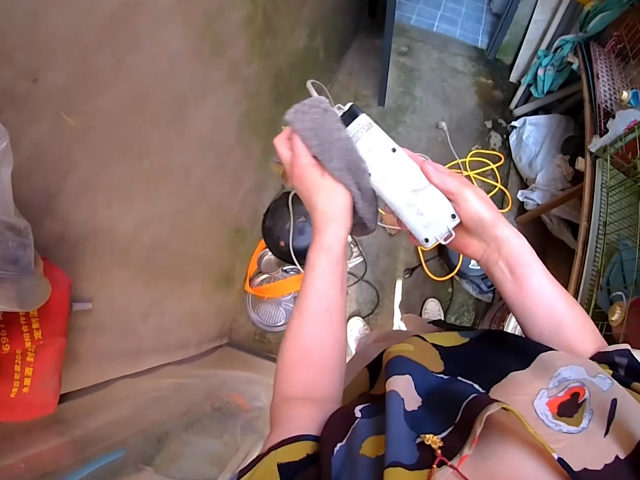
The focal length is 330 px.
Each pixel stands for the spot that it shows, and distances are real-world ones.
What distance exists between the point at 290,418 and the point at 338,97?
1.437 meters

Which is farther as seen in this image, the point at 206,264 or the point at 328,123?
the point at 206,264

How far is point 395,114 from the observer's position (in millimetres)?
1444

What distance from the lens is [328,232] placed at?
358mm

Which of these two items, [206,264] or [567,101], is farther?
[567,101]

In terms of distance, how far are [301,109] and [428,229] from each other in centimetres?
19.1

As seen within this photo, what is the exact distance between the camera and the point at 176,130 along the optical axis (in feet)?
2.094

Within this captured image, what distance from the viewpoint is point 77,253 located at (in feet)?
1.563

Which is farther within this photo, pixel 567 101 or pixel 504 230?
pixel 567 101

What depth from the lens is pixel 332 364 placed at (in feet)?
1.176

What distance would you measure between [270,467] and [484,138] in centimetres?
166.6

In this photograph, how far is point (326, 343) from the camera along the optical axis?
358mm

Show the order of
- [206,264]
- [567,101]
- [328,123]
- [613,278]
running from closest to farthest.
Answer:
[328,123] → [613,278] → [206,264] → [567,101]

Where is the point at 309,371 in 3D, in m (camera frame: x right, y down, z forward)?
(-0.013, 0.148, 0.346)

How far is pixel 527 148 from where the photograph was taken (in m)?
1.211

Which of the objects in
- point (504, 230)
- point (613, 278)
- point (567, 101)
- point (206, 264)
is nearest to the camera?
point (504, 230)

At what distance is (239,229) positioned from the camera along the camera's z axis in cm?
114.6

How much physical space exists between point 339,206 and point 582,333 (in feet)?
1.022

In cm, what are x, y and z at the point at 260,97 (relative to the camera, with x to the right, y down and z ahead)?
(-19.0, -44.5, 93.7)

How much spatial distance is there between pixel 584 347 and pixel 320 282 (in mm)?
310

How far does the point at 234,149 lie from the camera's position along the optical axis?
36.28 inches

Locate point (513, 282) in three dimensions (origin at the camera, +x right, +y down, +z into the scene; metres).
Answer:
(0.206, 0.043, 0.301)

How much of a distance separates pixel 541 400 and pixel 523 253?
0.154m
